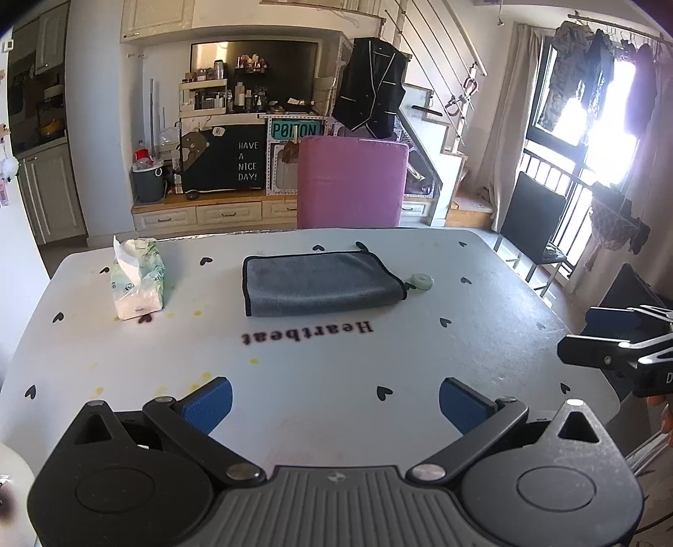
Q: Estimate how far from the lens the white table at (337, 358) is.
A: About 0.49 m.
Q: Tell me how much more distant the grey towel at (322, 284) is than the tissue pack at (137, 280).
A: About 0.14 m.
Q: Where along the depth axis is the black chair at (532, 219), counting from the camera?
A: About 1.59 m.
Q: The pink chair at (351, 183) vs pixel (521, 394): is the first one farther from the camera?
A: Yep.
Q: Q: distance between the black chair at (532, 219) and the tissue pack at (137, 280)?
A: About 1.97 m.
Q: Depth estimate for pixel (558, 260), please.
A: About 1.69 m.
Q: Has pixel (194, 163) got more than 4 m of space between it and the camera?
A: Nope.
